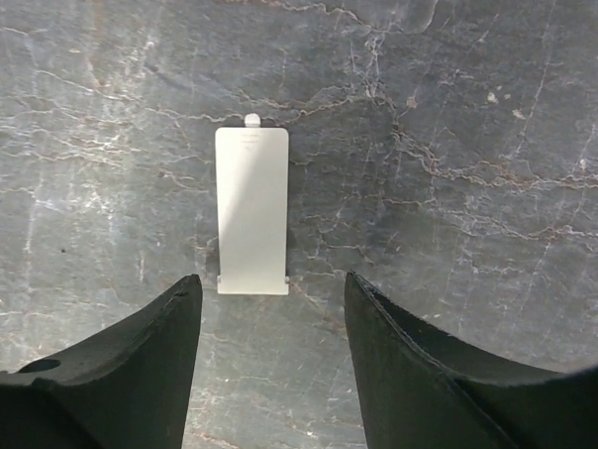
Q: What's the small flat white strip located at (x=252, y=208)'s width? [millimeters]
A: Maybe 25 mm.
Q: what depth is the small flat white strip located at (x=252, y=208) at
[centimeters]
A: Close to 15.1 cm.
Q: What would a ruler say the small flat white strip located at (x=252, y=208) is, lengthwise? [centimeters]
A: 6.6 cm or so.
